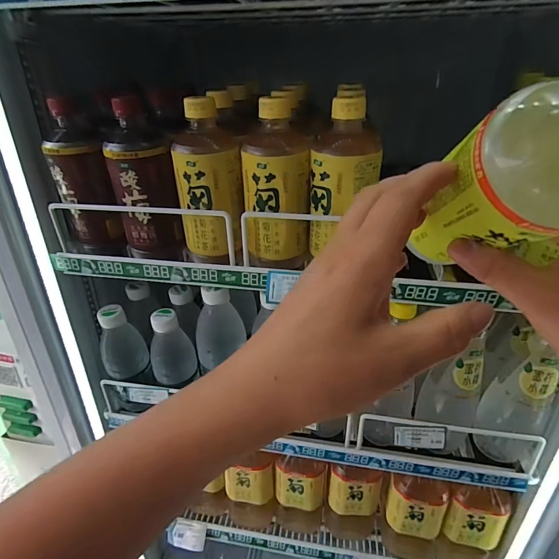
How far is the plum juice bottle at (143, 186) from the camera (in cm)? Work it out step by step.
Edge pixels: (127, 94), (155, 259)
Actual size ≈ 18.4 cm
Apparent size = sqrt((155 - 127)^2 + (259 - 94)^2) = 167 px
Focal length ≈ 360 px
Depth = focal length * actual size / apparent size = 360 * 18.4 / 167 = 39.7 cm
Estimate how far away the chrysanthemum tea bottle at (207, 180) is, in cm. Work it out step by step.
Edge pixels: (199, 95), (217, 263)
Actual size ≈ 17.7 cm
Apparent size = sqrt((217 - 199)^2 + (263 - 95)^2) = 169 px
Depth = focal length * actual size / apparent size = 360 * 17.7 / 169 = 37.7 cm
